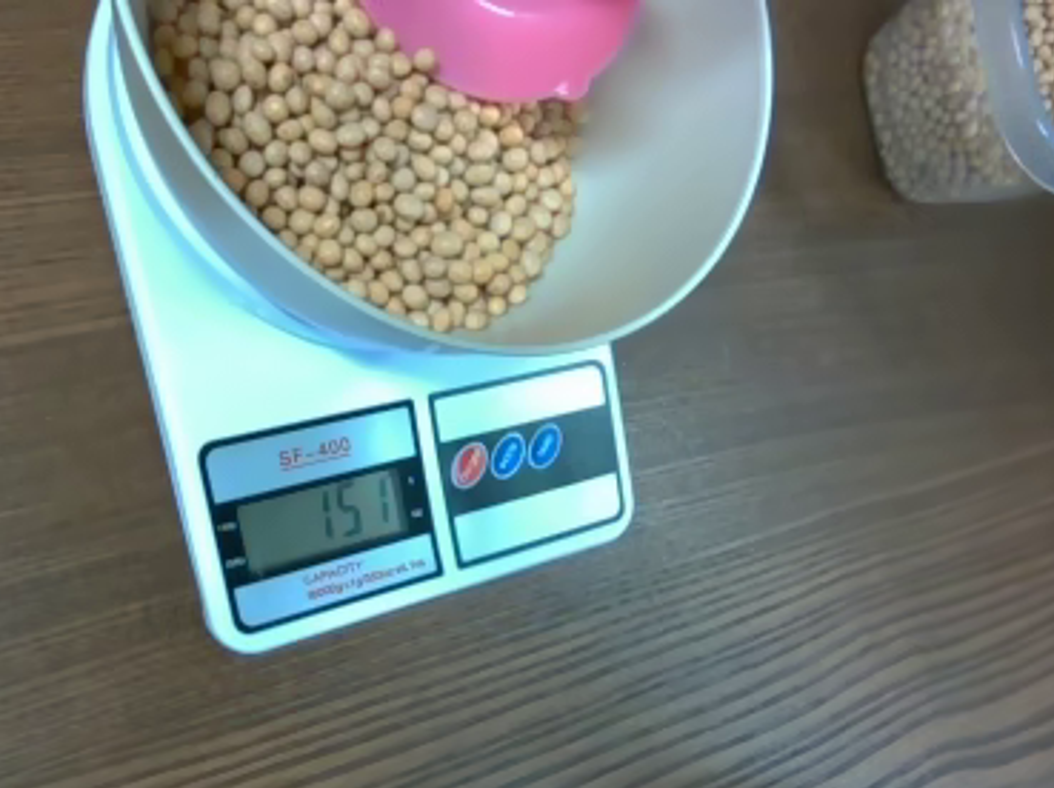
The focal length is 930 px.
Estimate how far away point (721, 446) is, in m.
0.357
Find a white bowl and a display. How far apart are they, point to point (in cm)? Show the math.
White bowl: at (678, 132), depth ≈ 25.5 cm
Display: at (309, 523), depth ≈ 27.0 cm
Offset across the image ≈ 14.9 cm
Depth offset = 27.0 - 25.5 = 1.5 cm
Straight-line distance = √(offset across the image² + depth offset²) = √(14.9² + 1.5²) = 15.0 cm
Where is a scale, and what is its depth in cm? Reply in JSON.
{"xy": [392, 472], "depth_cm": 27.9}
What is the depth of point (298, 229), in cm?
23.3
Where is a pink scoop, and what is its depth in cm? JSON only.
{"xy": [518, 47], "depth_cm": 23.7}
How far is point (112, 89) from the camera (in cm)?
22.9
